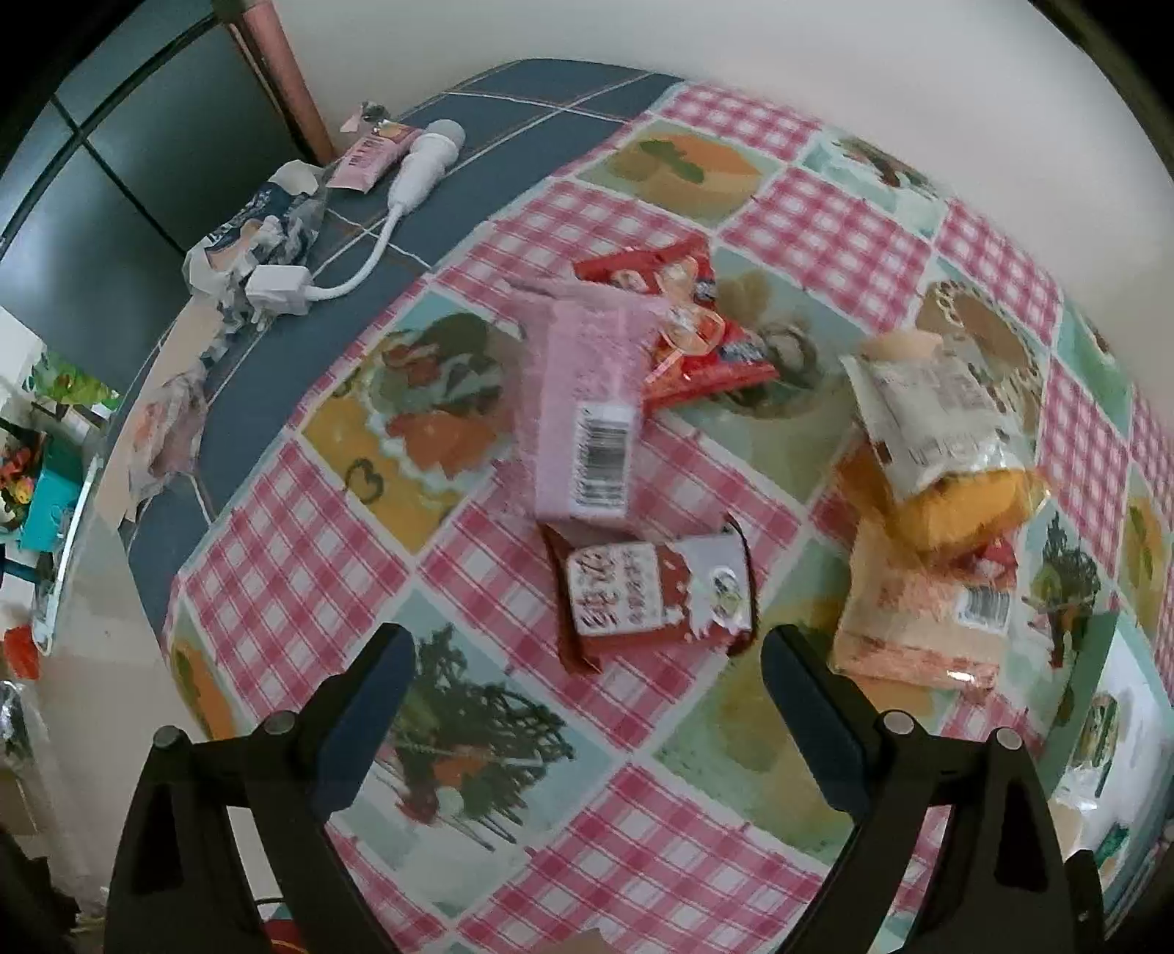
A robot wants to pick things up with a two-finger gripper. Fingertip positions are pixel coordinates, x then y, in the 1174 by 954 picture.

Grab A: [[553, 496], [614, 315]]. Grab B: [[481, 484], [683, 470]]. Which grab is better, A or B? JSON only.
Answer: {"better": "B", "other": "slips"}

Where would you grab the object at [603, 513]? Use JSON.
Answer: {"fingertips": [[496, 420], [675, 409]]}

